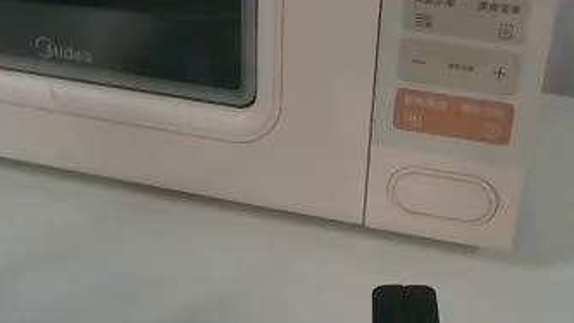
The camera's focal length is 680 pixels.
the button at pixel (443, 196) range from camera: 35.8 centimeters.
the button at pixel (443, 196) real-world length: 5.8 centimeters.
